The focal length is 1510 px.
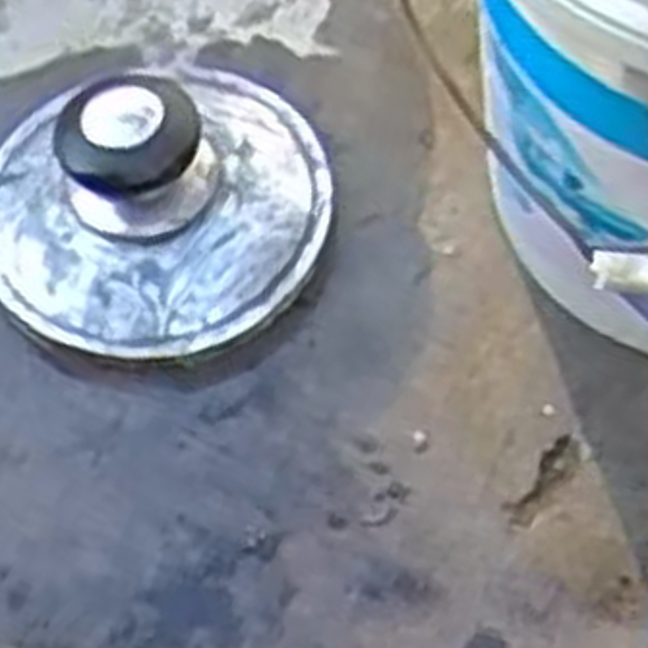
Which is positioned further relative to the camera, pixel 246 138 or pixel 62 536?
pixel 246 138

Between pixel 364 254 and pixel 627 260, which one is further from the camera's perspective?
pixel 364 254

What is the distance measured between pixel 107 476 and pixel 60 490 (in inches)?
0.67

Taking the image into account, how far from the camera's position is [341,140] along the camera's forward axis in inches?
24.37

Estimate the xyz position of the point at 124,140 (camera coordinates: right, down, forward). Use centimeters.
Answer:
(-7.0, -6.4, 54.8)

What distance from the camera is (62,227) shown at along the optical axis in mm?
579

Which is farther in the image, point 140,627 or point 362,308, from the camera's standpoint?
point 362,308

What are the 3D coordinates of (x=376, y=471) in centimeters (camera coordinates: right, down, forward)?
(1.9, 5.3, 54.2)

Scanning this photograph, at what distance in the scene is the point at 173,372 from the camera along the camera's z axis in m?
0.570

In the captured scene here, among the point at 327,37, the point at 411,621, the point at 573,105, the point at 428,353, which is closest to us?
the point at 573,105

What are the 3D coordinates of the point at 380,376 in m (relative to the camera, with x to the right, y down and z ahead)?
(0.021, 0.020, 0.564)

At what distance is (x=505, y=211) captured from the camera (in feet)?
1.870

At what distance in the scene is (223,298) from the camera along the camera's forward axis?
0.562 m

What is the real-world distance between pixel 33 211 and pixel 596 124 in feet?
0.750

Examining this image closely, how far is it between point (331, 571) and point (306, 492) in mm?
33

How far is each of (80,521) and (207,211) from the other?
124mm

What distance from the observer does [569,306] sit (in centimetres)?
56.5

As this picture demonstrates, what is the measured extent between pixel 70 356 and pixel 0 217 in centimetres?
6.2

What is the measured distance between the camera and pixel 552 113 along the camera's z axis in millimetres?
477

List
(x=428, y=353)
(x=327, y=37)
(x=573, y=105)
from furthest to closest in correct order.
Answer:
(x=327, y=37)
(x=428, y=353)
(x=573, y=105)

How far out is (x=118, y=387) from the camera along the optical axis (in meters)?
0.572

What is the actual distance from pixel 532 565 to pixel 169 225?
185mm

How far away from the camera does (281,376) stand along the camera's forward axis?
1.860 ft
